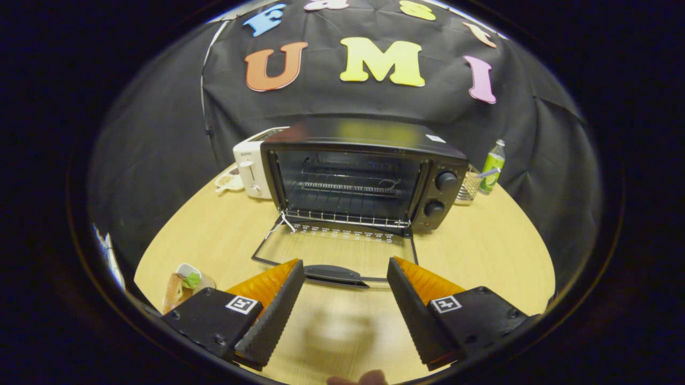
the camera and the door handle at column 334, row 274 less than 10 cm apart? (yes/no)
no
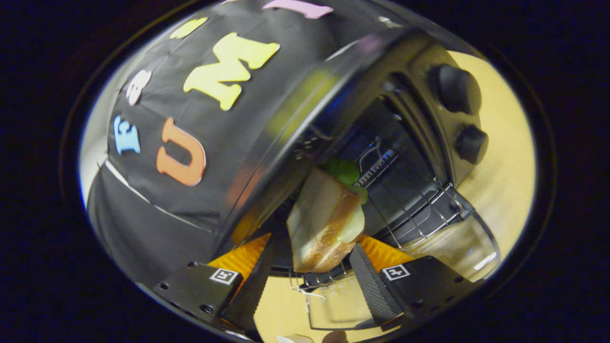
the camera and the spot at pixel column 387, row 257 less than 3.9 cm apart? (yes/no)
no
